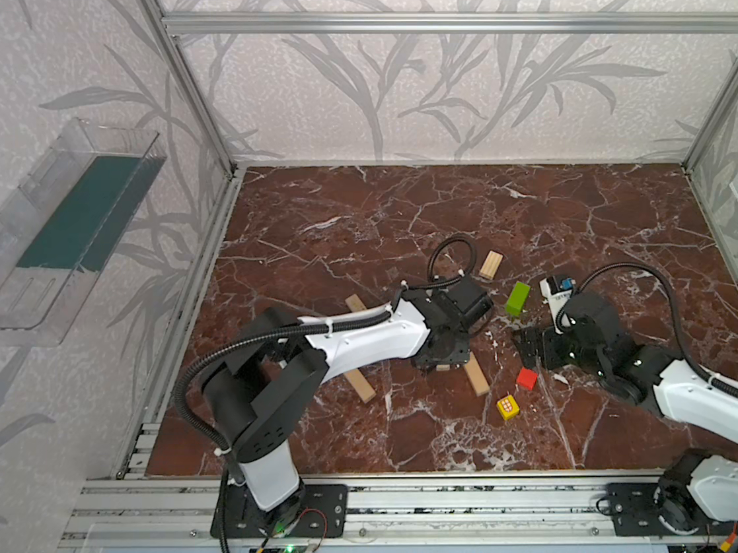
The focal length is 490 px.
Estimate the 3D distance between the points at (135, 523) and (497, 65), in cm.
104.9
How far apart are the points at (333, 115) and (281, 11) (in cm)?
27.2
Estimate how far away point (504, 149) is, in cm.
125.8
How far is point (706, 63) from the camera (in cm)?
106.8
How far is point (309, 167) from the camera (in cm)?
126.1
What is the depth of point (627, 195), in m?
1.191
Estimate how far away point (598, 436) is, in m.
0.830
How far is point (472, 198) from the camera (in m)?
1.180
